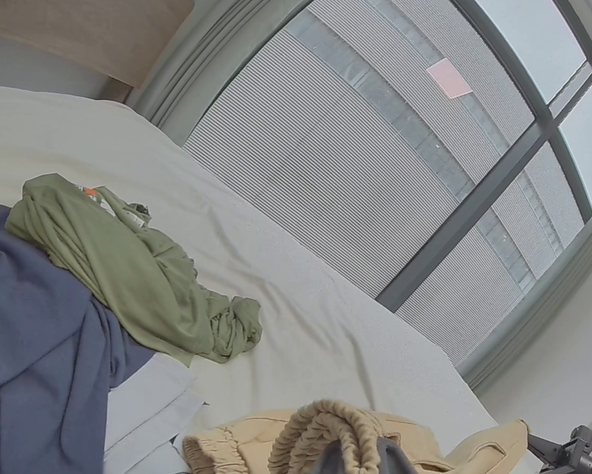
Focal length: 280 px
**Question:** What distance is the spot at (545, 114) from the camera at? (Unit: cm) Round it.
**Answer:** 131 cm

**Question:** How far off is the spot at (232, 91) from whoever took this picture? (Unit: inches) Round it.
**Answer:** 53 in

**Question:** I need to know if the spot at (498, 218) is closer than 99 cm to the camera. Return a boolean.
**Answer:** false

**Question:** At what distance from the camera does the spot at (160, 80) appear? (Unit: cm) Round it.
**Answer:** 104 cm

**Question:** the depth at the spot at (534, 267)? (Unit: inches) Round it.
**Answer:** 59 in

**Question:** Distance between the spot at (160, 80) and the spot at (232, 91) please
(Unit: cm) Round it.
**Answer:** 39 cm

